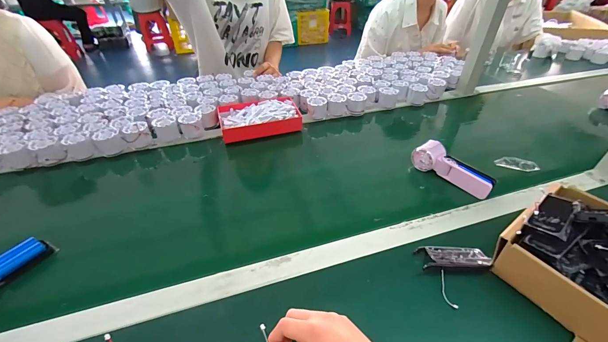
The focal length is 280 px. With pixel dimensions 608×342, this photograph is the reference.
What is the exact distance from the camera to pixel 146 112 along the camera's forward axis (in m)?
0.748

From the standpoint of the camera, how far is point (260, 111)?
0.749 meters

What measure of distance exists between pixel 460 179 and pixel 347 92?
410 millimetres

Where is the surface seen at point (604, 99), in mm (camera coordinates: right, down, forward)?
(941, -225, 854)

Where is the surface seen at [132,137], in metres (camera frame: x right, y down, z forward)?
(-0.412, -0.081, 0.669)

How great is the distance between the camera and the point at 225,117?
2.487ft

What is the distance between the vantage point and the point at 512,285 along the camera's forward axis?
0.402 meters

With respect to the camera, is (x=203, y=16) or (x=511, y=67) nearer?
(x=203, y=16)

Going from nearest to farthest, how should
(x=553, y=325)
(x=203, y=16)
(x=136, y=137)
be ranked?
(x=553, y=325), (x=136, y=137), (x=203, y=16)

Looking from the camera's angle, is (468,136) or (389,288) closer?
(389,288)

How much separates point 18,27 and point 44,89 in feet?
0.627

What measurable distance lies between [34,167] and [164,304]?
522 mm

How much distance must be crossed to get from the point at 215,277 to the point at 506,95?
1099mm

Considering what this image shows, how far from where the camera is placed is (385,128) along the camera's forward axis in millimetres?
906

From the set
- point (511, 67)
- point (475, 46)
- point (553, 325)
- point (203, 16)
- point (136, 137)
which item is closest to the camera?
point (553, 325)

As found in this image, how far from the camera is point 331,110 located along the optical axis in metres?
0.803

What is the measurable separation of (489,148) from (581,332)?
0.824m

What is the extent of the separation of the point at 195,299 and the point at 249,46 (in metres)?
0.975

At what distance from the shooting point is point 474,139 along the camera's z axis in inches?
40.89

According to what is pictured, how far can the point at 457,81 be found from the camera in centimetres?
92.2

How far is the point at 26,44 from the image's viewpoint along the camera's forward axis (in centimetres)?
83.8

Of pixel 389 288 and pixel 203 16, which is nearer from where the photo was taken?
pixel 389 288

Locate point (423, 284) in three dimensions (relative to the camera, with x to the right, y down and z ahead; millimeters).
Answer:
(177, 169, 408)
